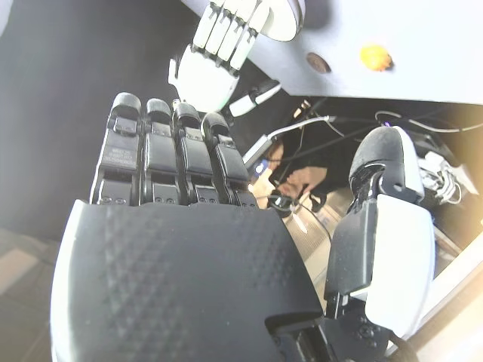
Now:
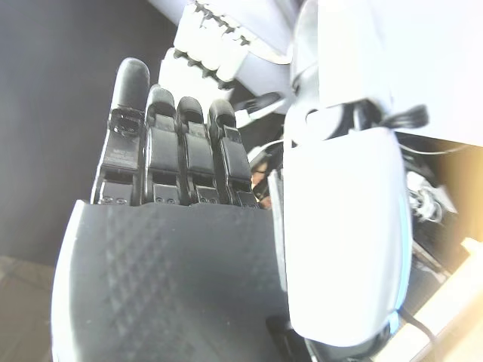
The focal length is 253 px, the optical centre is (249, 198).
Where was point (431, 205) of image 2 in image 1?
[451, 187]
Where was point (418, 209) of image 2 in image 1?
[438, 191]
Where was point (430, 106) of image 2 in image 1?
[429, 68]
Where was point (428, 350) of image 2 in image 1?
[434, 315]
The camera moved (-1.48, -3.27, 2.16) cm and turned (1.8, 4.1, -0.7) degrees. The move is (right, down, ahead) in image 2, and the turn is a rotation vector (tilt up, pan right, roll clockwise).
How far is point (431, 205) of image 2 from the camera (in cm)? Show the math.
Match in image 1: (451, 187)
Lens distortion: too large to triangulate
Depth ≈ 99.1 cm
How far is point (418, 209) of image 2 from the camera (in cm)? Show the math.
Match in image 1: (438, 191)
Lens distortion: small
With the camera's turn undone = (438, 191) rotated by (-1.8, -4.1, 0.7) degrees = (411, 201)
Shift in y = 201 - 209 = -8 px, too small to triangulate
Depth ≈ 102.6 cm
